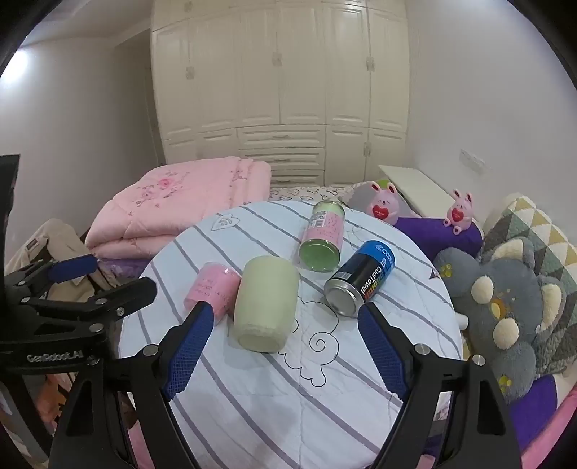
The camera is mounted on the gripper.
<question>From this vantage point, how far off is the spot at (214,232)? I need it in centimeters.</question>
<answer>46.7</answer>
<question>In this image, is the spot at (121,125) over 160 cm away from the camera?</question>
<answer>Yep</answer>
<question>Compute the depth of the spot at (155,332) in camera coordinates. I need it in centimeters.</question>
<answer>26.8</answer>
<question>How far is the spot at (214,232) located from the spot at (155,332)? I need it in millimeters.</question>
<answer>256</answer>
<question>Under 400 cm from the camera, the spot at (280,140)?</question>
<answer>Yep</answer>
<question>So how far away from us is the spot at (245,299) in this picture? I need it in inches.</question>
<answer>9.9</answer>
